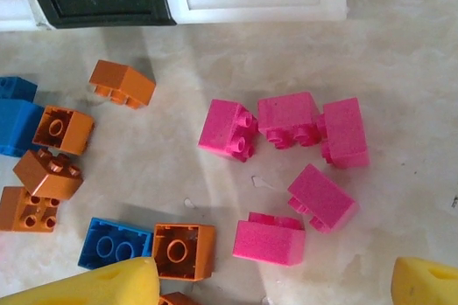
How far into the scene is the pink lego at (268,238), counting from the camera? Don't use digits. seven inches
For the blue brick at (17,117) and the magenta brick at (229,132), which is farther from the camera? the blue brick
Planning a pinch grasp: is the magenta brick at (229,132) narrower than the 0.8 inches finger gap? no
